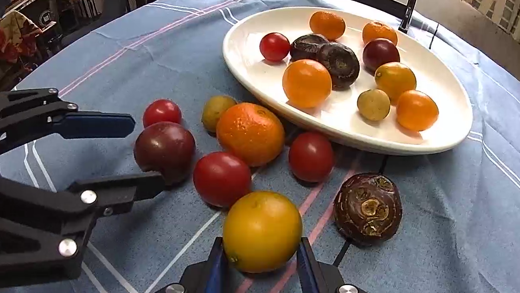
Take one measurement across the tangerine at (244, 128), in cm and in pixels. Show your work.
Actual size ≈ 4.4 cm
Edges: (222, 113), (280, 152)
Size in pixels = √((280 − 222)² + (152 − 113)²) = 70 px
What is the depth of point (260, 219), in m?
0.10
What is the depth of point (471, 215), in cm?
14.1
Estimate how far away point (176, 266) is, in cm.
12.2
